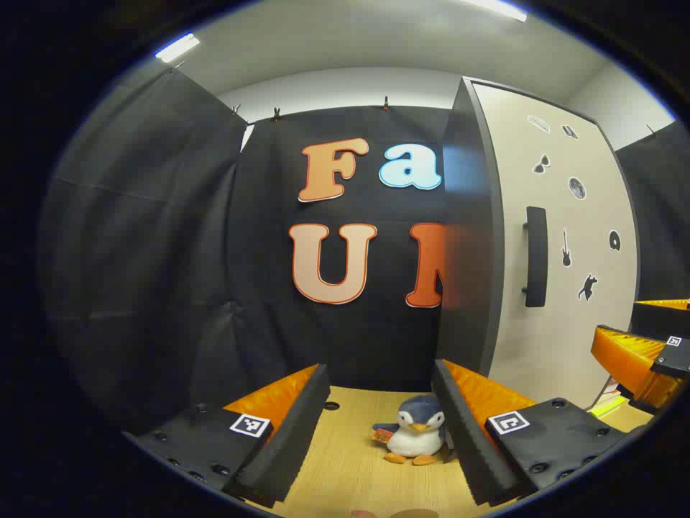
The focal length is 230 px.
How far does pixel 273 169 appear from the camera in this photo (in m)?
0.91

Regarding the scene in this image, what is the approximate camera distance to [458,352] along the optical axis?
39.0cm

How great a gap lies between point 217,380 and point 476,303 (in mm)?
855

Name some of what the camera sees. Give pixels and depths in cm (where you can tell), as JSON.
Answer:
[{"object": "wooden table", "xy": [343, 474]}, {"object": "cabinet", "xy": [566, 324]}, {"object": "small plush penguin", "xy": [415, 432], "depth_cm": 31.9}]

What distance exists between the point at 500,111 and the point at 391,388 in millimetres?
1025

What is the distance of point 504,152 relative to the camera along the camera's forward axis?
26.4cm

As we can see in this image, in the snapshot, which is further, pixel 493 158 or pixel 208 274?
pixel 208 274

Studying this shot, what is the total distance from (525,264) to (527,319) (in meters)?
0.09

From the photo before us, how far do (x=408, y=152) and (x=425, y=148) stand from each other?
0.08m

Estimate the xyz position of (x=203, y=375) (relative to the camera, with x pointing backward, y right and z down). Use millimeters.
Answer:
(-590, -512, 448)

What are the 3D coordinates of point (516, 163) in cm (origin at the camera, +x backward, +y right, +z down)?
(-25.5, 25.9, -17.3)

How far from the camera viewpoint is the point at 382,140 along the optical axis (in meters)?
0.85

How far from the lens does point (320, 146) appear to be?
889mm

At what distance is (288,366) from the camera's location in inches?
33.05

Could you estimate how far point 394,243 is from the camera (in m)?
0.79

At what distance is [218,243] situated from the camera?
30.26 inches

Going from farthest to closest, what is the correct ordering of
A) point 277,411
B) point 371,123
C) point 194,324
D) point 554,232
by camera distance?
point 371,123
point 194,324
point 554,232
point 277,411

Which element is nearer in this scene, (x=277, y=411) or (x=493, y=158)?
(x=277, y=411)
